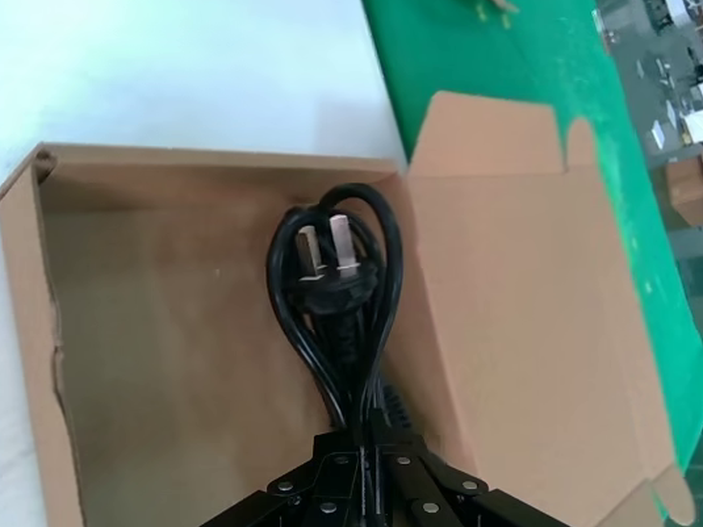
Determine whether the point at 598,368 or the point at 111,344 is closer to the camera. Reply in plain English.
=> Of the two, the point at 598,368 and the point at 111,344, the one nearest the camera is the point at 111,344.
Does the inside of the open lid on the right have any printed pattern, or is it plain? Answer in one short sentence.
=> The inside of the lid is plain brown with no printed pattern.
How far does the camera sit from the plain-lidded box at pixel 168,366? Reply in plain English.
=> From the viewpoint of this photo, the plain-lidded box at pixel 168,366 is 0.221 m away.
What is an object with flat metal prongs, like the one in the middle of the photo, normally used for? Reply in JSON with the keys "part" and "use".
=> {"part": "plug", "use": "connecting an electrical device to a wall socket for power"}
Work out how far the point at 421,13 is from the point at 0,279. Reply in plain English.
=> The Euclidean distance from the point at 421,13 to the point at 0,279 measures 0.354 m.
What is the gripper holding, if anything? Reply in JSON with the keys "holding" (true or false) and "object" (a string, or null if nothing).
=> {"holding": true, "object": "coiled black power cable"}
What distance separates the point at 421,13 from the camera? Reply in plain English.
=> In camera coordinates, the point at 421,13 has a depth of 0.405 m.
